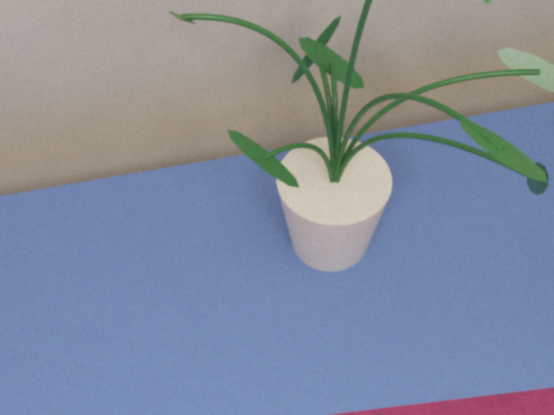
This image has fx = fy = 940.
Prompt: What's the depth of point column 149, row 409 in this frame?
Response: 66.7 centimetres

Prompt: Please tell me the depth of point column 347, row 138 as seen from the camera.
Response: 64.7 centimetres

Prompt: What's farther from the viewpoint: point column 295, row 128 or point column 360, row 161?
Response: Point column 295, row 128

Prompt: Could you estimate how far point column 267, row 158 is from the camera?
Response: 61.9 centimetres

Prompt: Let me check the distance from point column 360, row 161 to point column 310, row 111.
Response: 18.9 centimetres

Prompt: Looking at this photo, what's the depth of point column 310, row 111?
Response: 88.6 centimetres

Prompt: distance point column 92, row 122 and point column 267, row 158
Response: 27.0 centimetres

